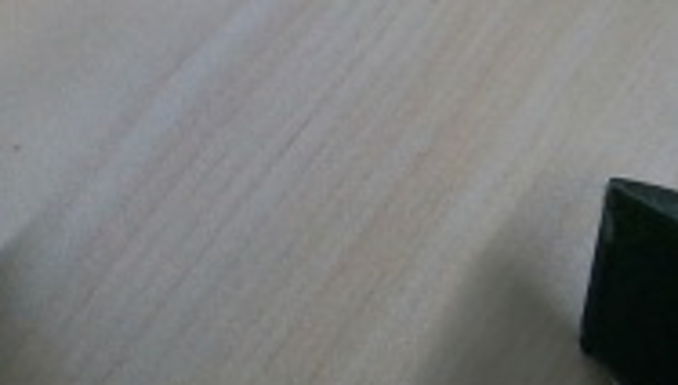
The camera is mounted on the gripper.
Could you check which is nearer to the camera, the surface at (70, 107) or the surface at (639, 194)?
(A) the surface at (639, 194)
(B) the surface at (70, 107)
Answer:
A
How far off is the surface at (538, 147) from the surface at (233, 357)?
(A) 23.3 cm
(B) 11.1 cm
(C) 5.3 cm
Answer:
C
Would you say the surface at (371, 234) lies more than 5 cm from where the camera is?
(A) Yes
(B) No
Answer:
A
Find the depth of the surface at (375, 136).
(A) 11.6 cm
(B) 25.5 cm
(C) 5.3 cm
Answer:
A
depth of the surface at (538, 147)
(A) 24.7 cm
(B) 50.9 cm
(C) 11.9 cm
Answer:
C
